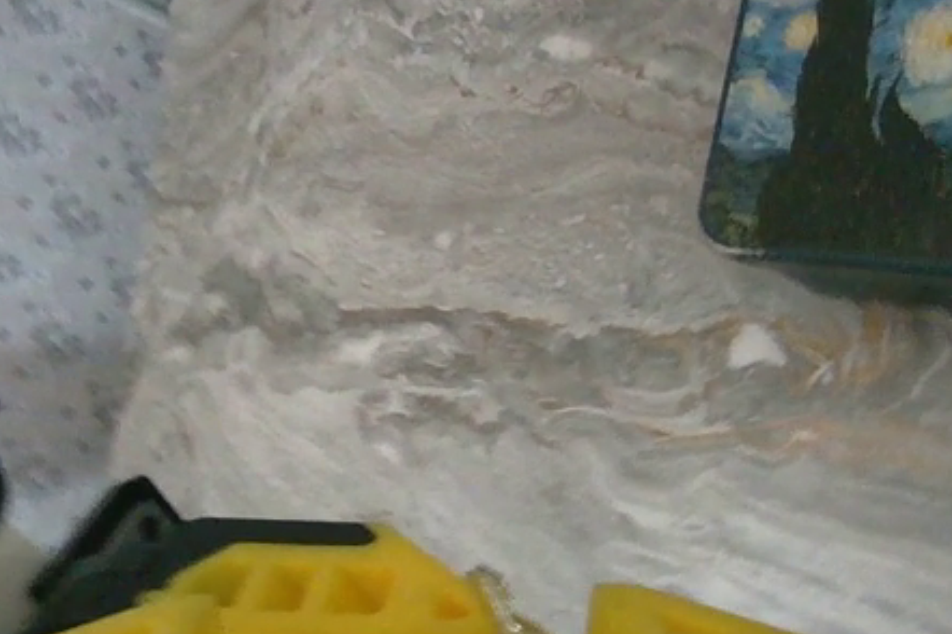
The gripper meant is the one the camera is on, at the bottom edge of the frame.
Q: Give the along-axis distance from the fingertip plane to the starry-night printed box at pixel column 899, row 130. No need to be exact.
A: Approximately 0.15m
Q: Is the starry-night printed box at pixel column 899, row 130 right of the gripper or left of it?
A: Right
